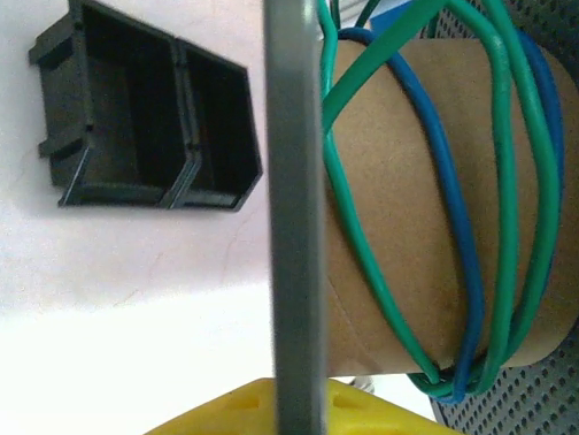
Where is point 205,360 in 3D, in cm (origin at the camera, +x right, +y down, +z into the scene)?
(-10.1, 17.2, 53.5)

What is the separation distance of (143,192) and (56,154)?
0.085 m

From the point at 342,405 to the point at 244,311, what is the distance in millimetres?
545

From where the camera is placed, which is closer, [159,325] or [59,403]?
[59,403]

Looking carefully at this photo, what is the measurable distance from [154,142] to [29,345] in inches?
9.21

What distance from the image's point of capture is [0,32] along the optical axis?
0.411 metres

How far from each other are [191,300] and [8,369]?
20.9 cm

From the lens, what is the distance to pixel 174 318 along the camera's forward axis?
50.8 cm

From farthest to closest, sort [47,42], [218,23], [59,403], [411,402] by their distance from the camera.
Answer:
1. [411,402]
2. [218,23]
3. [47,42]
4. [59,403]

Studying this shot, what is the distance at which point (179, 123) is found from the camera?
0.471 m

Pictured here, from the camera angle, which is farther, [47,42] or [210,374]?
[210,374]

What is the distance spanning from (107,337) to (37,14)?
0.321 metres

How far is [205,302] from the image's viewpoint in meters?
0.554

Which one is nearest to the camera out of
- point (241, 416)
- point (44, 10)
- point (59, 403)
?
point (241, 416)

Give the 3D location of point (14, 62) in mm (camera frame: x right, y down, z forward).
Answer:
(-251, -141, 416)

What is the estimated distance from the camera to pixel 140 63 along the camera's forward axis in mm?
504

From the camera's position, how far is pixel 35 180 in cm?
40.9

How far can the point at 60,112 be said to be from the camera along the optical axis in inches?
16.12

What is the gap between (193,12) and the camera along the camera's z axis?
2.123ft

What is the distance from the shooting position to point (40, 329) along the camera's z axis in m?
0.385

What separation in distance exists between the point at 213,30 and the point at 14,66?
1.064ft

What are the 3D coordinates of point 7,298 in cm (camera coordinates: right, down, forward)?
(-23.3, 6.7, 36.9)
